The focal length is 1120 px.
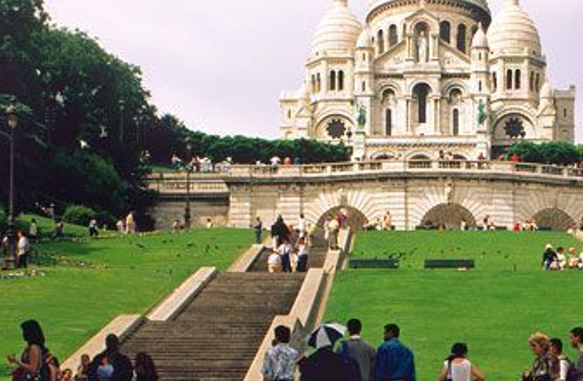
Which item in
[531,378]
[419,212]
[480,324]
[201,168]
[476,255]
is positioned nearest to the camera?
[531,378]

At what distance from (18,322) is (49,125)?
106 feet

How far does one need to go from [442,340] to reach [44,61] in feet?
107

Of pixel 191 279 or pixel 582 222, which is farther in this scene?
pixel 582 222

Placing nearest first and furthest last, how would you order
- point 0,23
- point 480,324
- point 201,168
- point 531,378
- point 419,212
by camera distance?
point 531,378 < point 480,324 < point 0,23 < point 419,212 < point 201,168

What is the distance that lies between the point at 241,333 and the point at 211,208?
40.9 meters

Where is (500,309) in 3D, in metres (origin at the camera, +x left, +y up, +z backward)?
(-4.36, -2.47, -22.99)

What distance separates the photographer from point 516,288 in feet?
85.2

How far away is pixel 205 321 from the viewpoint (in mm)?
21442

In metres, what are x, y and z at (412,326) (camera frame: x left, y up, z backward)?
(-2.30, -2.59, -21.12)

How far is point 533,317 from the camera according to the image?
71.9ft

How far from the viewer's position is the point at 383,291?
83.6 ft

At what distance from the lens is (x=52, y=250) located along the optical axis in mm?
35888

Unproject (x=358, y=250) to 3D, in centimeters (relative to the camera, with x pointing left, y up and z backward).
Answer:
(-224, -197, -3691)

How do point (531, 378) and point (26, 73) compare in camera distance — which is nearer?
point (531, 378)

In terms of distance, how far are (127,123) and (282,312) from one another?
44428mm

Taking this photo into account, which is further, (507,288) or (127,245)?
(127,245)

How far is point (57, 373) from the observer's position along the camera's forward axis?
15.3 m

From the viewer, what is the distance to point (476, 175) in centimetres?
5319

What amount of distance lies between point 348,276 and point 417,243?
1068cm

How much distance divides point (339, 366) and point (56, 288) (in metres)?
16.5

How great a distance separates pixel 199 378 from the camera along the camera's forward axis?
17.2m

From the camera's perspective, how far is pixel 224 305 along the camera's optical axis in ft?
75.8
